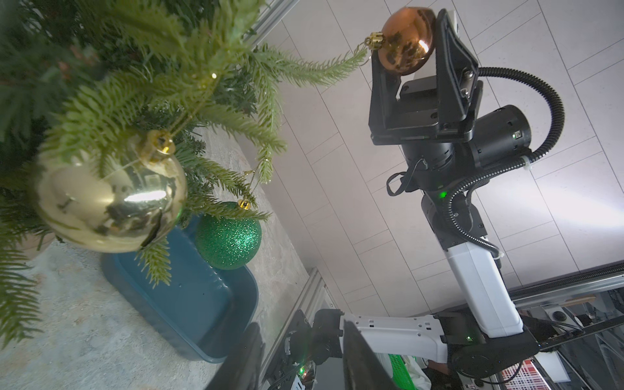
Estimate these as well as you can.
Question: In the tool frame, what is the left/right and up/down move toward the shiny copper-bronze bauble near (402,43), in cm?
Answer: Right: 8.8cm, then up: 12.0cm.

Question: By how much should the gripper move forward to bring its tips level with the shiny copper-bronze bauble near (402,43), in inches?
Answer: Approx. 6.7in.

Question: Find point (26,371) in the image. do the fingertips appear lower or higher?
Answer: Higher.

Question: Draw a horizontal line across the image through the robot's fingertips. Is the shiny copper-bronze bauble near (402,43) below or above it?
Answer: Above.

